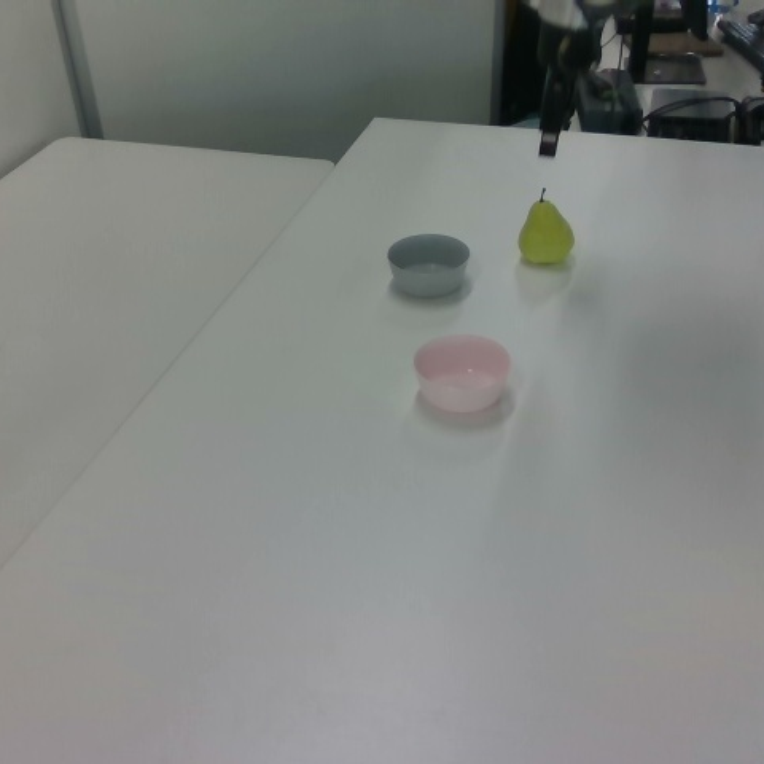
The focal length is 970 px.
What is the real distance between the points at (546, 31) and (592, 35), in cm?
5.5
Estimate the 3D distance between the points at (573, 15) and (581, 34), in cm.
3.1
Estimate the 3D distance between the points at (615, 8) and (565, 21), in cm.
13.3
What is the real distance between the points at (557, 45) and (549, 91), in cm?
5.5
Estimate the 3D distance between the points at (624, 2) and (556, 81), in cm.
19.6
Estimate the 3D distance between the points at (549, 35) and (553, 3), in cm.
4.1
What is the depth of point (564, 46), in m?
1.18
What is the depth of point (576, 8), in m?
1.14
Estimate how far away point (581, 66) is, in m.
1.19
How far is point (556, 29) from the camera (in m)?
1.18
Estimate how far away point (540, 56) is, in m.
1.21
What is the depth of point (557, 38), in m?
1.18
